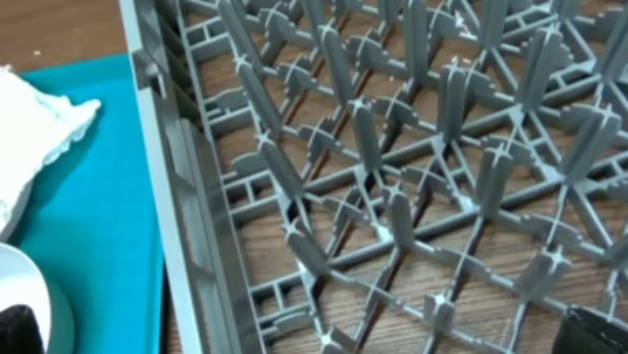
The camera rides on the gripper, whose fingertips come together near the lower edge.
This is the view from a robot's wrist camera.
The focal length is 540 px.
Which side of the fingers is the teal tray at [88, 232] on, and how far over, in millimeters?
left: 149 millimeters

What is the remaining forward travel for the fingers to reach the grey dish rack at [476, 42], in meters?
0.290 meters

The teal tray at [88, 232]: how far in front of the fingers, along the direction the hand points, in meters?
0.249 meters

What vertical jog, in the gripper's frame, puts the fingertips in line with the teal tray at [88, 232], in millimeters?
down: 149 millimeters

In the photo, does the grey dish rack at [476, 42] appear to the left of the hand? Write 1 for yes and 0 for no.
0

